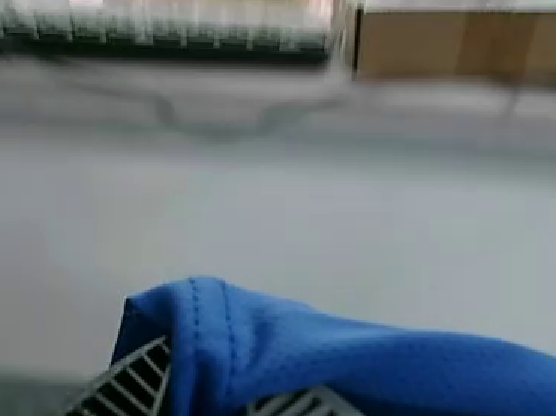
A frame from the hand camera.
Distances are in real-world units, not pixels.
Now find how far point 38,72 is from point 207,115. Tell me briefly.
approx 12 centimetres
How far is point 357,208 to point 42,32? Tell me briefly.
roughly 26 centimetres
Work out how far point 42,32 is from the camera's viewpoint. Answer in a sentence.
It's roughly 48 centimetres from the lens.
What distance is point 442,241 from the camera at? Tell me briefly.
Roughly 48 centimetres.
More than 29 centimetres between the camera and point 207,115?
yes
